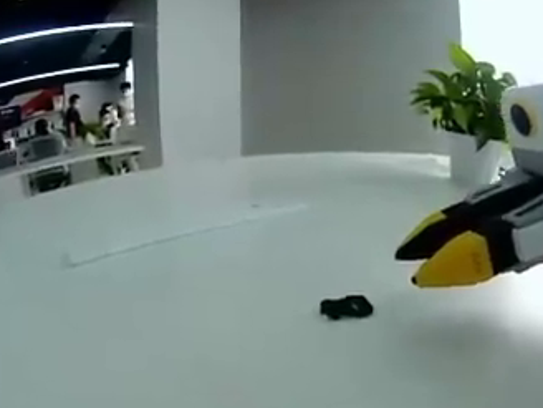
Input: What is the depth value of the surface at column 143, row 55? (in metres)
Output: The distance from the camera to the surface at column 143, row 55 is 2.328 m.
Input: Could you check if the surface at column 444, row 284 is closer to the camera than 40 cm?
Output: Yes.
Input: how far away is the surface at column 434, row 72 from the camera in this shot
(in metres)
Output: Relative to the camera, the surface at column 434, row 72 sits at a depth of 0.755 m.
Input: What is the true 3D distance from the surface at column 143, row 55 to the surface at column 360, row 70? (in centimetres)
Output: The segment joining the surface at column 143, row 55 and the surface at column 360, row 70 has a length of 156.1 cm.
